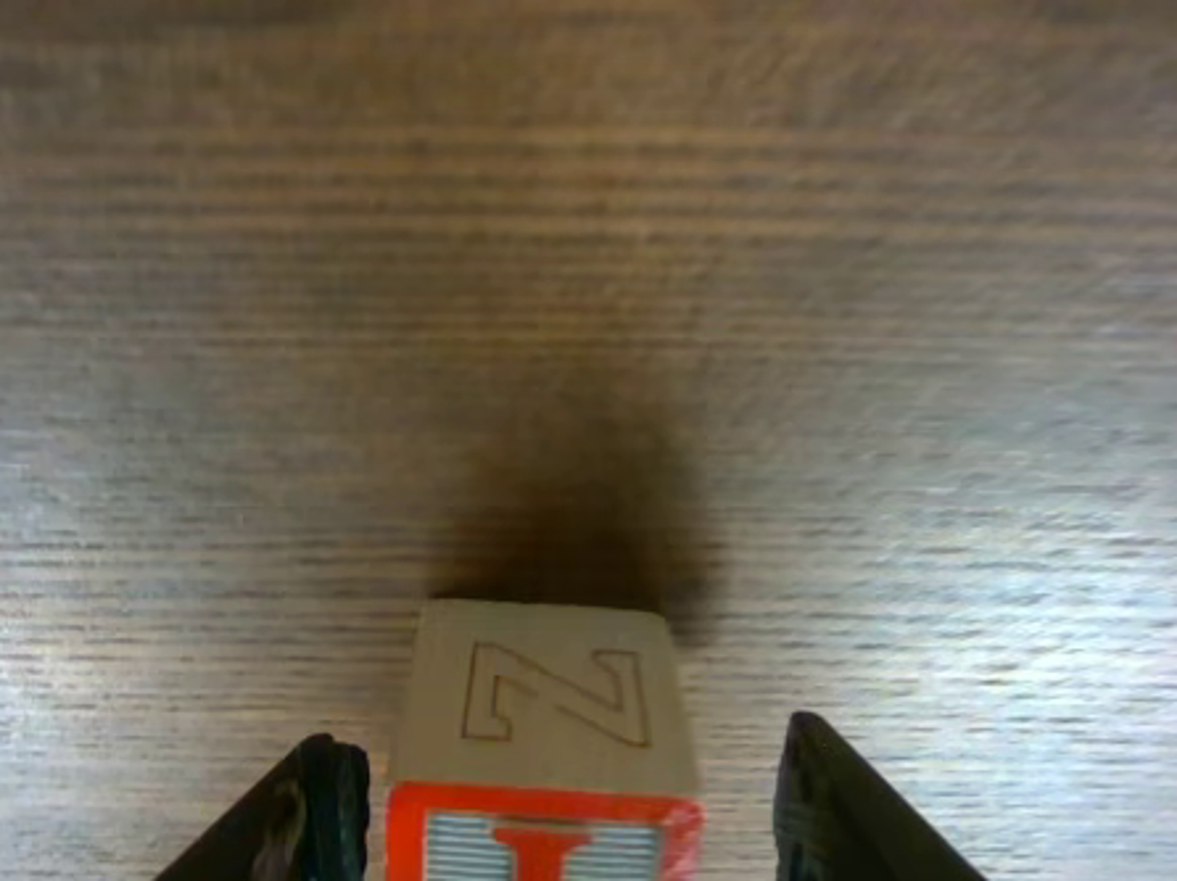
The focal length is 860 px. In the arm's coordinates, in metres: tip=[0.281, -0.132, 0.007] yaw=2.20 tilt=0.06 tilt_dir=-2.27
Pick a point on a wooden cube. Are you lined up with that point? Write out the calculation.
Wooden cube: at (547, 816)
Where the gripper would land: (532, 778)
Gap right in the image ≈ 0.001 m
Gap up in the image ≈ 0.007 m (measured in the arm's xy plane; from this camera angle, the point appears below the landing spot)
Image right, in the arm's axes = (cos(yaw), sin(yaw)) = (cos(2.20), sin(2.20)) = (-0.589, 0.808)
Image up, in the arm's axes = (-sin(yaw), cos(yaw)) = (-0.808, -0.589)
Move = gap right × image right + gap up × image up = 0.001 × (-0.589, 0.808) + 0.007 × (-0.808, -0.589) = (-0.006, -0.003) m
Target = tip + move = (0.281, -0.132) + (-0.006, -0.003) = (0.275, -0.135) m
Length of the move = √((-0.006)² + (-0.003)²) = 0.007 m
Lined up (within 0.02 m)? 0.007 < 0.02, so yes
